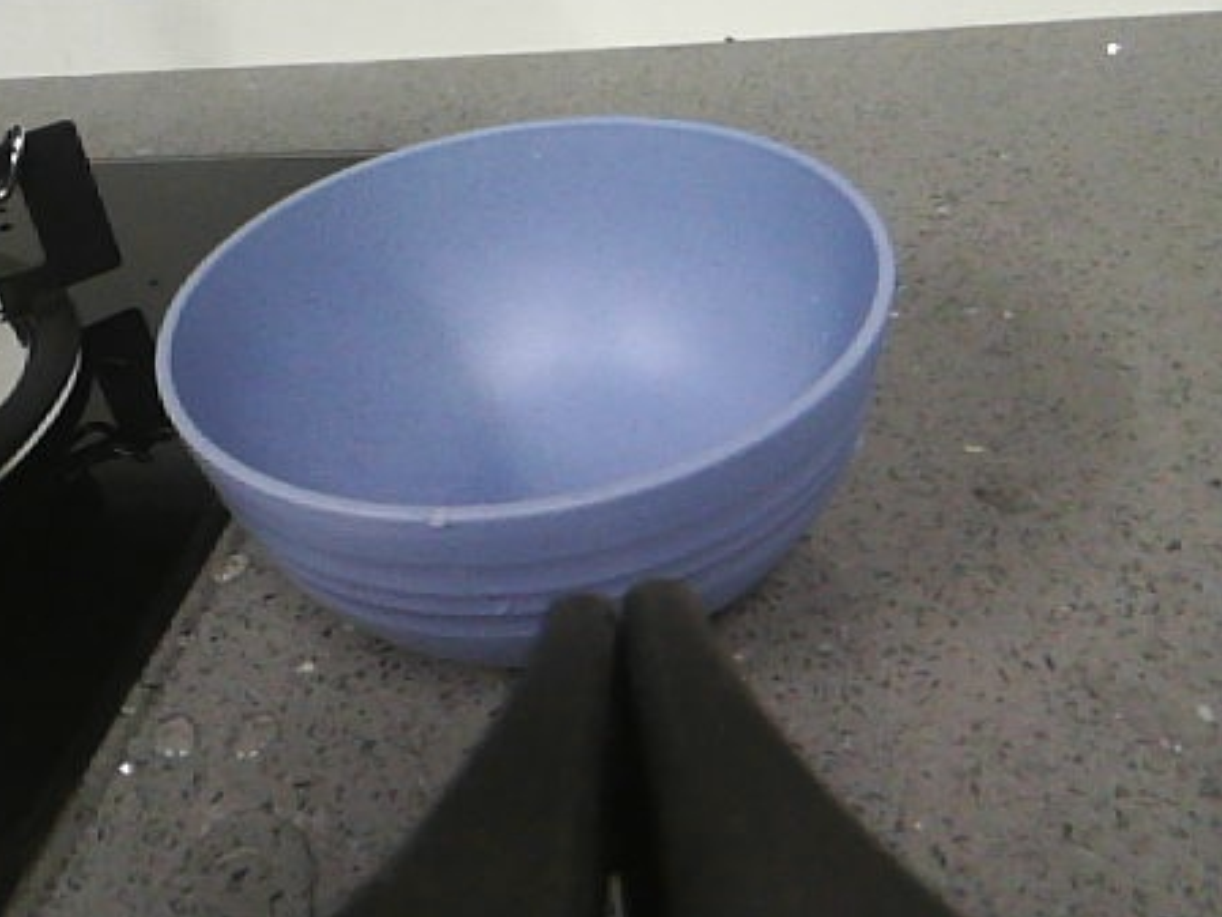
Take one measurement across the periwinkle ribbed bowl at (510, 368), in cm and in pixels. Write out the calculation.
Physical span ≈ 12.8 cm
Opposite edges: (209, 475), (894, 285)
Apparent span = √((894 - 209)² + (475 - 285)²) = 711 px
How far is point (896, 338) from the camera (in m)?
0.364
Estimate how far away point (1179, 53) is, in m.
0.486
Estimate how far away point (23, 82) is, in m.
0.601
